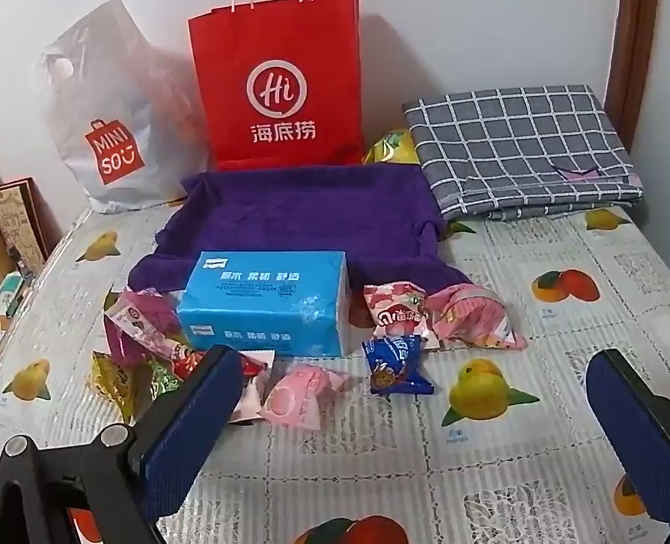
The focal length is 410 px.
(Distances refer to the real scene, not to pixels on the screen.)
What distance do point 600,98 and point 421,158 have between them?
1.320 feet

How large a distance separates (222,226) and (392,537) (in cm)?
43.4

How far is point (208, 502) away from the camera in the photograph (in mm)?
279

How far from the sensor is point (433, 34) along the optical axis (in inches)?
21.56

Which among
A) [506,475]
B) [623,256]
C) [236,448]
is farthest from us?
[623,256]

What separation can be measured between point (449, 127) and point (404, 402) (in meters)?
0.415

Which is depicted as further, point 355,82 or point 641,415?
point 355,82

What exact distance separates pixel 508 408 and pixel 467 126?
42.5 centimetres

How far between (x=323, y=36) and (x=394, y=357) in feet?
1.294

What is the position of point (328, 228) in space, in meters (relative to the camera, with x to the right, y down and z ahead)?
(-0.009, -0.054, 0.517)

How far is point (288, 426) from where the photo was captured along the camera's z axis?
1.026 ft

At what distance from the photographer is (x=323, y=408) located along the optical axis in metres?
0.333

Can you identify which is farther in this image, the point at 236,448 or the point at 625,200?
the point at 625,200

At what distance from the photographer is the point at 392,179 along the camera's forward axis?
0.552m

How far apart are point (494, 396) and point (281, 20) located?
0.490 meters

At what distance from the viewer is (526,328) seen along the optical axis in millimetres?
366

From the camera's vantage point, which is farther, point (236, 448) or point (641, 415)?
point (236, 448)

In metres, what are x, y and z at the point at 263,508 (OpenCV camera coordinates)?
(-0.063, 0.181, 0.274)

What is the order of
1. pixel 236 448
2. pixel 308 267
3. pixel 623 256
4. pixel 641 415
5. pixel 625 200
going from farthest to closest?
pixel 625 200
pixel 623 256
pixel 308 267
pixel 236 448
pixel 641 415

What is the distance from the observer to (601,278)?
1.304 feet

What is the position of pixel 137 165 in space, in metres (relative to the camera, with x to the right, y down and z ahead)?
(-0.305, -0.150, 0.552)

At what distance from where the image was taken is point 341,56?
47.7 centimetres

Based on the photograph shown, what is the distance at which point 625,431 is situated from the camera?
69 mm
